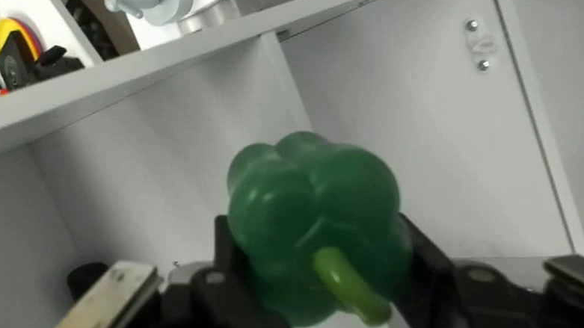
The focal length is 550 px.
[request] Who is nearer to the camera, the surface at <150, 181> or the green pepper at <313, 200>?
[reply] the green pepper at <313, 200>
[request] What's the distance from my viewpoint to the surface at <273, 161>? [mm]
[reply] 146 mm
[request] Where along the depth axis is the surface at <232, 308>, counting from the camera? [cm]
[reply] 10.9 cm
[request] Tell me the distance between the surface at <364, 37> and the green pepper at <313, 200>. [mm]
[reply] 383 mm
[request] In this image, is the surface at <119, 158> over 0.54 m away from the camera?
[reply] no
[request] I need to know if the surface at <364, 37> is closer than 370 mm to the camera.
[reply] no
